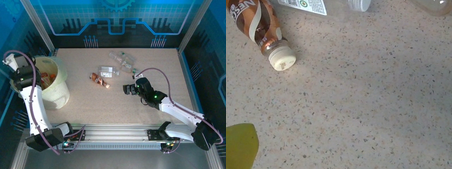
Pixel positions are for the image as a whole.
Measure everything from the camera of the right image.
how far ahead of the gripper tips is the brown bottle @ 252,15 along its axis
Approx. 21.8 centimetres
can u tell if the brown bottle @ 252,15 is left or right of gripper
Left
